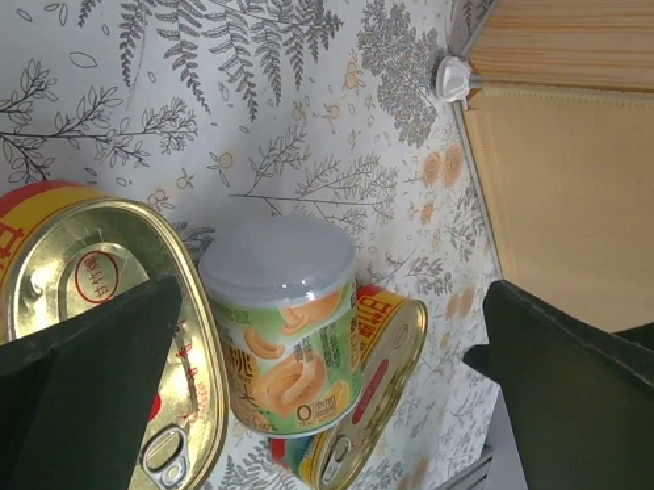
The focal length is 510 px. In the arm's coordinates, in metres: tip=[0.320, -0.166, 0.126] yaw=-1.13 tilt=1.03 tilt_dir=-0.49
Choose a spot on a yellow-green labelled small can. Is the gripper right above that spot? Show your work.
Yellow-green labelled small can: pixel (277, 275)
Spot straight below the gripper: (171, 231)
Gap right in the picture ~ 0.040 m
Gap up in the picture ~ -0.028 m
Picture right, in the arm's axes = (cos(yaw), sin(yaw)) = (cos(-1.13), sin(-1.13)) = (0.427, -0.904)
Picture up, in the arm's axes = (-sin(yaw), cos(yaw)) = (0.904, 0.427)
Move = gap right * picture right + gap up * picture up = 0.040 * (0.427, -0.904) + (-0.028) * (0.904, 0.427) = (-0.008, -0.048) m
New position = tip + move = (0.320, -0.166) + (-0.008, -0.048) = (0.312, -0.214) m
Length of the move = sqrt((-0.008)**2 + (-0.048)**2) = 0.049 m
Lined up (within 0.02 m)? 0.049 >= 0.02, so no
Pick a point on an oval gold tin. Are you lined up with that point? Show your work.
Oval gold tin: pixel (55, 247)
Spot straight below the gripper: (171, 231)
Gap right in the picture ~ -0.041 m
Gap up in the picture ~ 0.007 m (measured parallel to the ground, though from here the point appears below the landing spot)
Picture right, in the arm's axes = (cos(yaw), sin(yaw)) = (cos(-1.13), sin(-1.13)) = (0.427, -0.904)
Picture up, in the arm's axes = (-sin(yaw), cos(yaw)) = (0.904, 0.427)
Move = gap right * picture right + gap up * picture up = -0.041 * (0.427, -0.904) + 0.007 * (0.904, 0.427) = (-0.011, 0.040) m
New position = tip + move = (0.320, -0.166) + (-0.011, 0.040) = (0.309, -0.126) m
Length of the move = sqrt((-0.011)**2 + 0.040**2) = 0.041 m
Lined up (within 0.02 m)? 0.041 >= 0.02, so no
